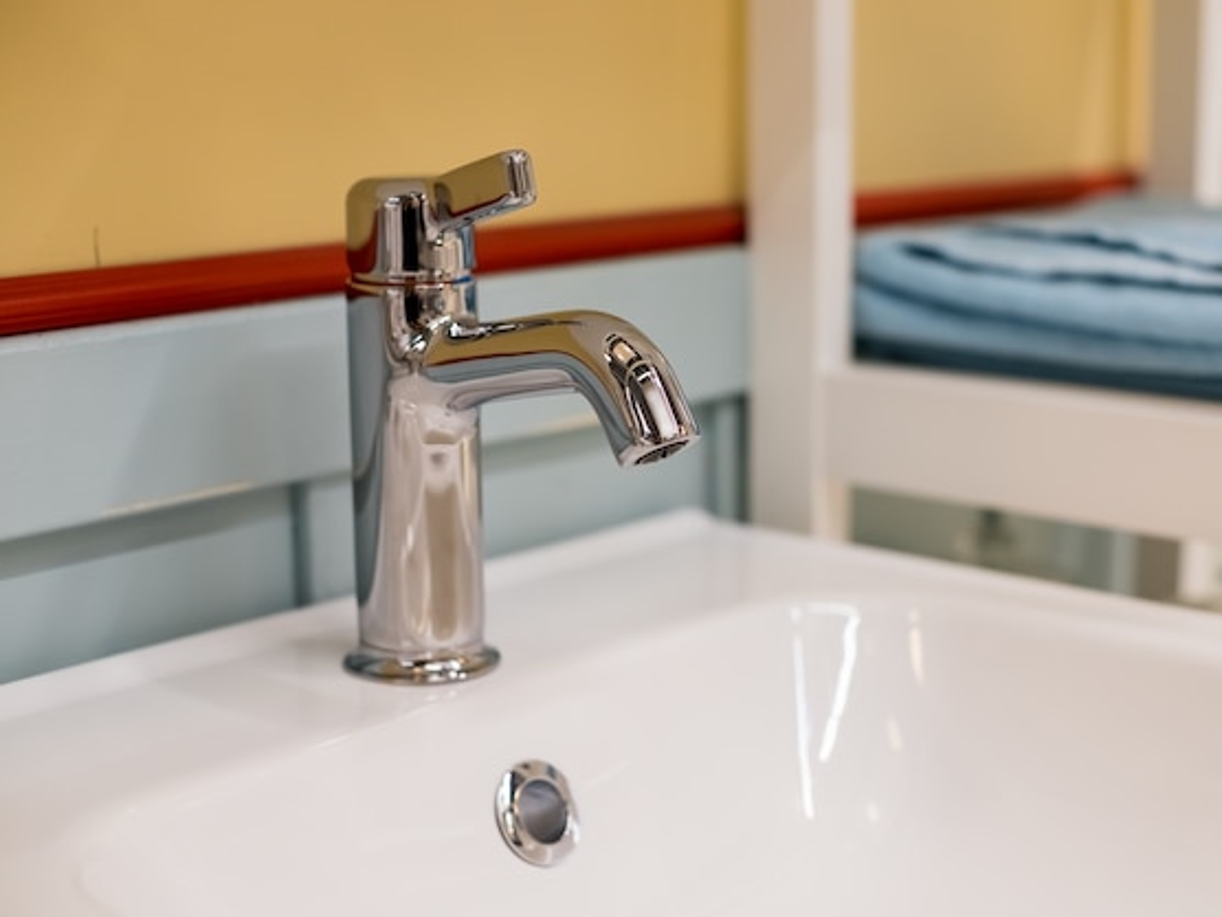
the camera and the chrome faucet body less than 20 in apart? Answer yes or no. No
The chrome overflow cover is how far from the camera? About 34.1 in
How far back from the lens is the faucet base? About 34.7 in
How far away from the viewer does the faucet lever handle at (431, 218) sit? About 33.1 in
